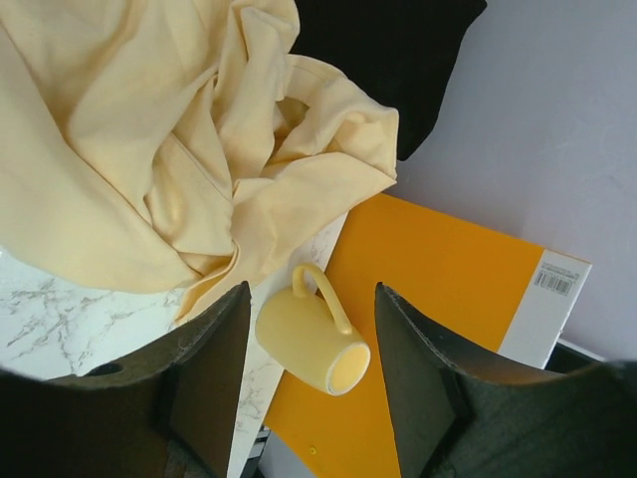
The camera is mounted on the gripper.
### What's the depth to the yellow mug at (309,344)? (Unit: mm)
Estimated at 365mm.

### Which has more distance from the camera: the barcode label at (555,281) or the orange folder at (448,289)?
Looks like the orange folder.

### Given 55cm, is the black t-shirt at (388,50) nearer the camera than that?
yes

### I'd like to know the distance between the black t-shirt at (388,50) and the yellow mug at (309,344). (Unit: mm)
The distance is about 289mm.

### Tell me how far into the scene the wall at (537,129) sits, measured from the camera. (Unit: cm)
39.4cm.

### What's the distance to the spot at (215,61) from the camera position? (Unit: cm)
Close to 26.2cm.

